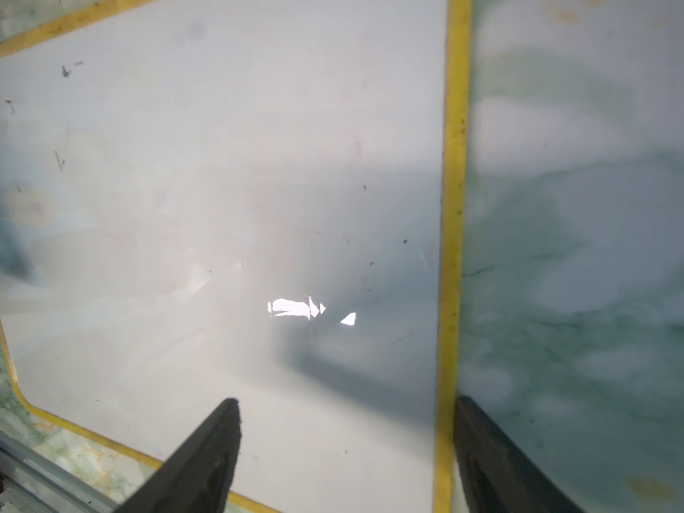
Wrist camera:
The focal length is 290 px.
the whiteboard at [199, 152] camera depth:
11.5cm
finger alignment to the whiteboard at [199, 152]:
5.6cm to the left and 7.0cm up
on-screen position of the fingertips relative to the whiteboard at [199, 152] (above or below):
below
